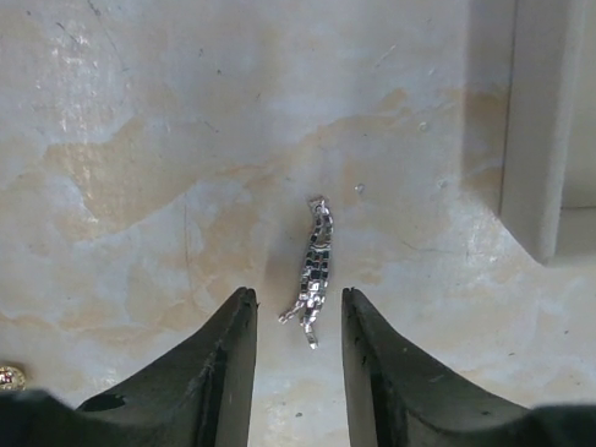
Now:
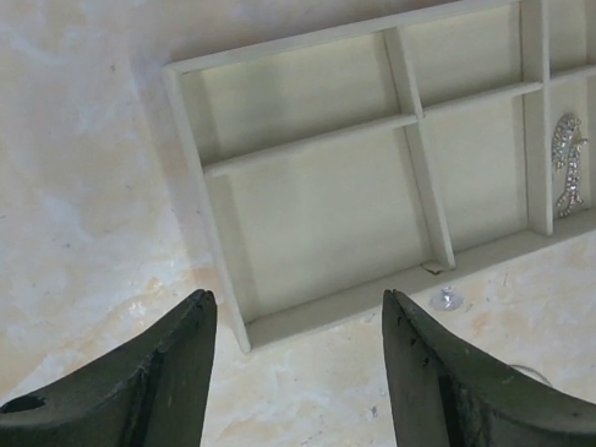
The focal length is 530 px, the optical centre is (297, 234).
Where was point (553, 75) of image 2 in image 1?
out of view
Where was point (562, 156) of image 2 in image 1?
out of view
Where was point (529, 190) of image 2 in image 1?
out of view
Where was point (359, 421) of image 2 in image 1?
out of view
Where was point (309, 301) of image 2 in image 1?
out of view
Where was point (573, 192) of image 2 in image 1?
out of view
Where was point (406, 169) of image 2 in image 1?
out of view
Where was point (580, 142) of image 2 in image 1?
out of view
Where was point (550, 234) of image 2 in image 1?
out of view
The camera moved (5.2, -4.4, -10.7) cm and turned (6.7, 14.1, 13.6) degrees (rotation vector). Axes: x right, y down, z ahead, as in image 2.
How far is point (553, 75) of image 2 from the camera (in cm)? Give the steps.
In image 1: out of view, so can't triangulate
Depth ≈ 27.7 cm
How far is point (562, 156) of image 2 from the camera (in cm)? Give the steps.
In image 1: out of view, so can't triangulate
Depth ≈ 30.3 cm
